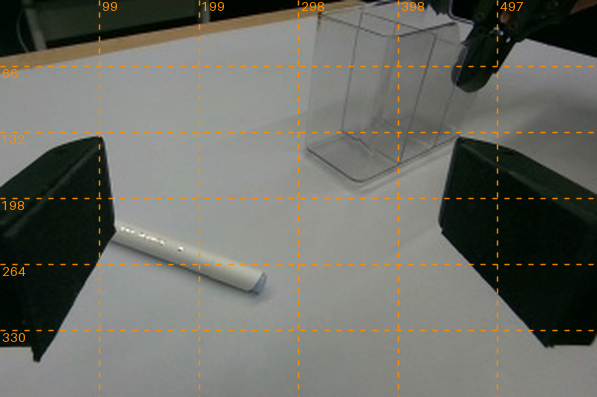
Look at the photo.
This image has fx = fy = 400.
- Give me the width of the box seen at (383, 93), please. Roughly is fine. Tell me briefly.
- Roughly 9 cm.
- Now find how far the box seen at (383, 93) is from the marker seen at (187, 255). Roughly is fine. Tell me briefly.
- It comes to 15 cm.
